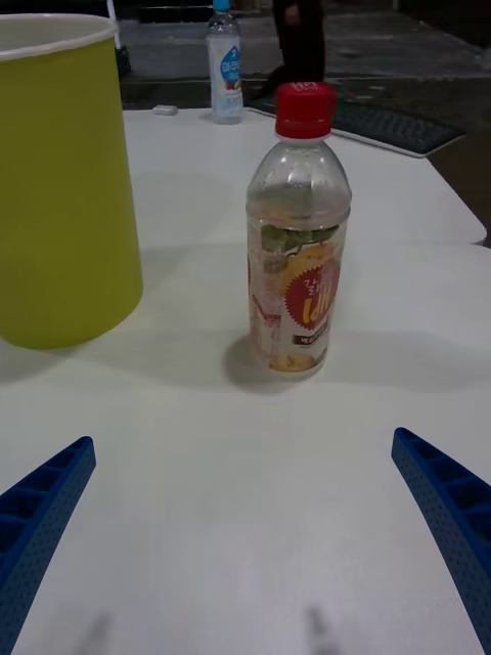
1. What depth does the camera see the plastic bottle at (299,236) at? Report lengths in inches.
Roughly 9.6 in.
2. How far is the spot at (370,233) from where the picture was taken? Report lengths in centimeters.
Maybe 50.0 cm.
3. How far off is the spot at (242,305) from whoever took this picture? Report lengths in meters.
It's about 0.406 m away.
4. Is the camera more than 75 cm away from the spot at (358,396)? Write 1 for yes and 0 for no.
0
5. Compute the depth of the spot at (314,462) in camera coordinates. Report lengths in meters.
0.280 m.
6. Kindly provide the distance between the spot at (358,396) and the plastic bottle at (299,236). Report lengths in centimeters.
Looks like 14.5 cm.
